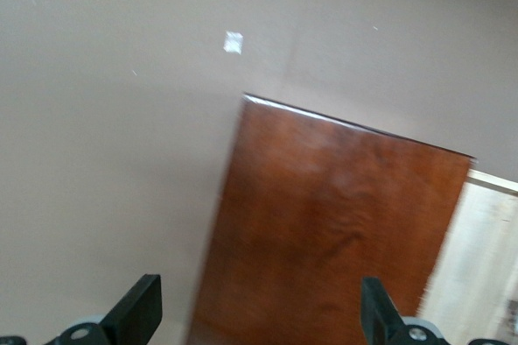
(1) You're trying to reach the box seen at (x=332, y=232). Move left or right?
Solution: right
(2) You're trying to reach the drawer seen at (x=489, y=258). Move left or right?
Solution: right
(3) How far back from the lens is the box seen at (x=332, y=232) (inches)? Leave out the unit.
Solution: 14.6
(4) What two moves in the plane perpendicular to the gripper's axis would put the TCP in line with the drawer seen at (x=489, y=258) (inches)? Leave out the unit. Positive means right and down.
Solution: [12.0, 4.3]
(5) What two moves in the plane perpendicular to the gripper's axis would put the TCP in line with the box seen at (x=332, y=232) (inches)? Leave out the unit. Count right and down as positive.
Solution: [2.5, 1.5]
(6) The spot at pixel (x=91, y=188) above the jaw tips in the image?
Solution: yes
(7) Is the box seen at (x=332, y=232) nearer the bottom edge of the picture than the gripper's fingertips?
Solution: no
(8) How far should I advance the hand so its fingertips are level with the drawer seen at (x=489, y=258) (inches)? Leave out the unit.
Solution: 12.1
